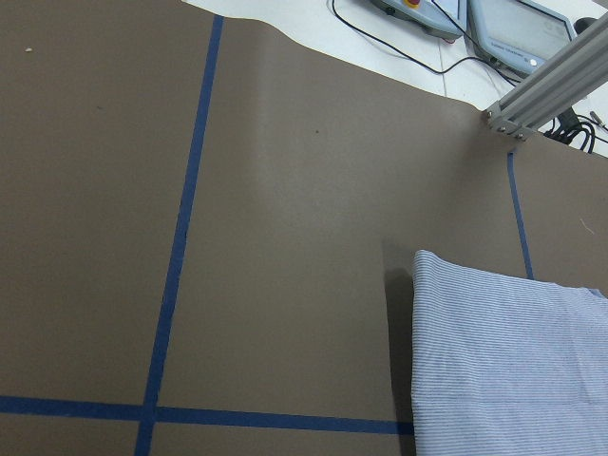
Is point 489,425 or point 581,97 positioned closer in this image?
point 489,425

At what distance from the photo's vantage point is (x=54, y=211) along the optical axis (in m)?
0.334

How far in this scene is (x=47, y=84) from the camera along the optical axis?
370 mm

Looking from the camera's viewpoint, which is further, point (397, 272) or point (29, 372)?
point (397, 272)

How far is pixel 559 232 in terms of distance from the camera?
572mm

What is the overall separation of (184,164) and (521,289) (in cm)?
38.0

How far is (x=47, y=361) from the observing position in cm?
29.5

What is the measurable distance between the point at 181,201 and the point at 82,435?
0.614ft

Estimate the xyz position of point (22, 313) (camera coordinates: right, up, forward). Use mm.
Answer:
(-192, -57, 300)

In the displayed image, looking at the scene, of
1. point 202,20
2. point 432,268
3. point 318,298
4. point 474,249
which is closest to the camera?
point 318,298

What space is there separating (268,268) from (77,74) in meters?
0.238

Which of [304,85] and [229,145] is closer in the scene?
[229,145]

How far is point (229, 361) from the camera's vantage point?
342 millimetres

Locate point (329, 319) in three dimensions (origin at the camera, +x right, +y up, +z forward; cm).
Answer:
(2.2, -7.9, 39.1)

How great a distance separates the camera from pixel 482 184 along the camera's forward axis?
1.789ft

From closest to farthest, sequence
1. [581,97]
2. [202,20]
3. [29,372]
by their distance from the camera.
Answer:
[29,372] < [202,20] < [581,97]

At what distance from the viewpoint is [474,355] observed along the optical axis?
425 millimetres

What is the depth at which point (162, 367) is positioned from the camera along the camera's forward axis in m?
0.322

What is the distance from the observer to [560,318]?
1.623 ft

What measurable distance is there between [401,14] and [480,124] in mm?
317

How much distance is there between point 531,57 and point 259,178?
734mm

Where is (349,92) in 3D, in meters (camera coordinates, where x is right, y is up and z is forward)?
(0.052, 0.160, 0.514)

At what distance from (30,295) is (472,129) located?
1.722ft
